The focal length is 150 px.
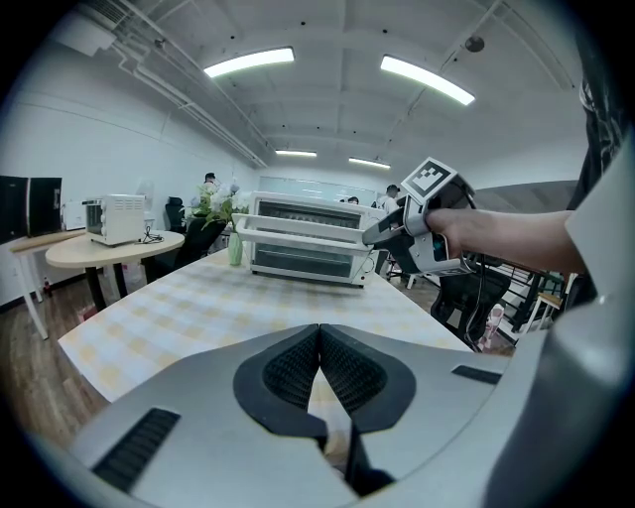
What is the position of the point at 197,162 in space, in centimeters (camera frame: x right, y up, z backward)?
(-281.0, 215.6, -264.2)

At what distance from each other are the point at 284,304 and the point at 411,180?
383 mm

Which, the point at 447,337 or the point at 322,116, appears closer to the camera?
the point at 447,337

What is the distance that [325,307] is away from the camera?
15.60 inches

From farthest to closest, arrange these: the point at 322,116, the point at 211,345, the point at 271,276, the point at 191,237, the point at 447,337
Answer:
the point at 322,116 → the point at 191,237 → the point at 271,276 → the point at 447,337 → the point at 211,345

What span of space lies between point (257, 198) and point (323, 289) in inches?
14.21

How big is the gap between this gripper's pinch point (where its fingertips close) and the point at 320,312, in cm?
28.0

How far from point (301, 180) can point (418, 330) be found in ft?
18.992

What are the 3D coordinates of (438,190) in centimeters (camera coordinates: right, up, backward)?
(14.9, 7.9, -14.8)

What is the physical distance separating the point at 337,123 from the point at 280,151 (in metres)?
2.202

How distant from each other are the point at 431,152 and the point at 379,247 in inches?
225.69

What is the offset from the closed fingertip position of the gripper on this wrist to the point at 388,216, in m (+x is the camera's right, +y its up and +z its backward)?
(0.105, 0.113, -0.114)

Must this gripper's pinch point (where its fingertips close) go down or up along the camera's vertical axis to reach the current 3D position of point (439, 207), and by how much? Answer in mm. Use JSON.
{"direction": "up", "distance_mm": 117}

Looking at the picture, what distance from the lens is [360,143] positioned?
14.047 feet

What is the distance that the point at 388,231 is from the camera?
0.740ft

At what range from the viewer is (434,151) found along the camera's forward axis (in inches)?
134.43

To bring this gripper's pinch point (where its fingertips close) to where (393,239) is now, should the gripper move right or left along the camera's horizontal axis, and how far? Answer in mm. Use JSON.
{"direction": "right", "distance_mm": 117}

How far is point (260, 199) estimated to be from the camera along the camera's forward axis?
0.431 metres

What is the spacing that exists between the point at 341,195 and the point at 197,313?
220.20 inches

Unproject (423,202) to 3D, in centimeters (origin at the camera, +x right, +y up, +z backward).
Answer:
(13.3, 6.4, -16.2)

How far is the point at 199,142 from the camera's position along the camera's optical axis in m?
2.472

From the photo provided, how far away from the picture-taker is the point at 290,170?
517.7 cm

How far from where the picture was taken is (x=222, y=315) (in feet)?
0.954

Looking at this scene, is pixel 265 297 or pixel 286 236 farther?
pixel 265 297

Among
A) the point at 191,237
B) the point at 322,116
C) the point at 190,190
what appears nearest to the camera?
the point at 191,237

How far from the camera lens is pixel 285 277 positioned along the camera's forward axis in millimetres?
542

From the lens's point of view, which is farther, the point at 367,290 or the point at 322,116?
the point at 322,116
